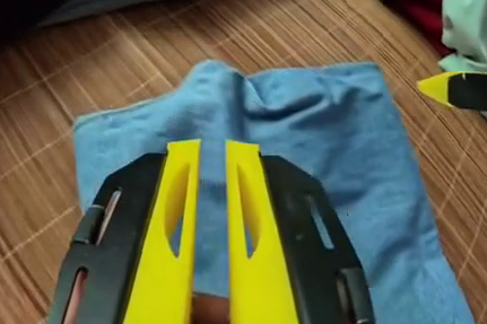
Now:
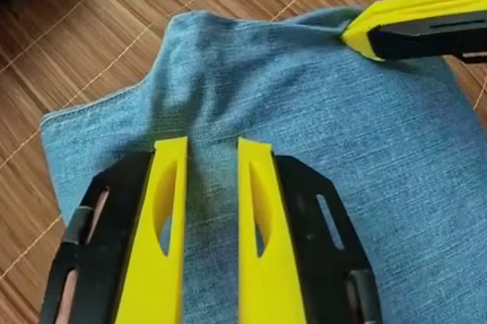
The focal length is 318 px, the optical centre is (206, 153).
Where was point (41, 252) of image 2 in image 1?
[53, 237]
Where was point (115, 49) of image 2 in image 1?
[133, 84]
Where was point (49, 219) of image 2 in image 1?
[64, 208]
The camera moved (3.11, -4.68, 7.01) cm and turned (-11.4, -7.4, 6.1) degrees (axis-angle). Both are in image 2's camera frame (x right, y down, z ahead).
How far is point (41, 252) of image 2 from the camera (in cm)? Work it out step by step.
Same point in image 1: (53, 237)
Lens distortion: too large to triangulate
Depth by eye ~ 22.6 cm
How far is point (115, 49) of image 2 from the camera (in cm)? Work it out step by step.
Same point in image 1: (133, 84)
Lens distortion: too large to triangulate
Depth by eye ~ 26.6 cm
